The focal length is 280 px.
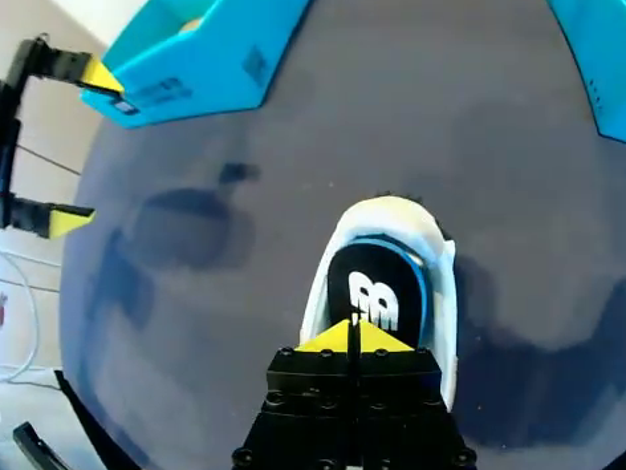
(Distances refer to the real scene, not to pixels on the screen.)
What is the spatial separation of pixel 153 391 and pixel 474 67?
0.593m

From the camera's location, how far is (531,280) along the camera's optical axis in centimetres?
18.3

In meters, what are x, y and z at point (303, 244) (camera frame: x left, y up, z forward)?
(0.009, -0.009, 0.265)

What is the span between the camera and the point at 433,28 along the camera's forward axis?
0.259 metres

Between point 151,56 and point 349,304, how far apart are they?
0.324m

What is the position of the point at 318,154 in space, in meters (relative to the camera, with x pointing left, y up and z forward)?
(-0.005, 0.082, 0.277)

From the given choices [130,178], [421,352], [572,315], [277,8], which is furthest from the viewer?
[130,178]

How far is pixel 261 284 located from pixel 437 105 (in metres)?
0.253

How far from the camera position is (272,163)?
0.971 feet

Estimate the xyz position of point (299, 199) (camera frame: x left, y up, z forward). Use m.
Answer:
(0.014, 0.035, 0.275)

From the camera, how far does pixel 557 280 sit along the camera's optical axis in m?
0.172

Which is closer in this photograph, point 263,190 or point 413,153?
point 413,153

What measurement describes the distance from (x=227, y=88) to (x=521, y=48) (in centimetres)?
36.7

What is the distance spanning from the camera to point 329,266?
0.152m

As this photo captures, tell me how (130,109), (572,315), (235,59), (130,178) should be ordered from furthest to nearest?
(130,178)
(130,109)
(235,59)
(572,315)

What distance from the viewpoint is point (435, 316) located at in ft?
0.420

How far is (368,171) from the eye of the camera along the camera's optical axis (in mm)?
255

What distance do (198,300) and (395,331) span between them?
241 millimetres

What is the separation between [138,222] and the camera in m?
0.373

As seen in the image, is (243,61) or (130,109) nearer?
(243,61)

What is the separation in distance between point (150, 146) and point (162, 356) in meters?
0.326

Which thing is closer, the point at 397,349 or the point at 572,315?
the point at 397,349

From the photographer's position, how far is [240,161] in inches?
12.35
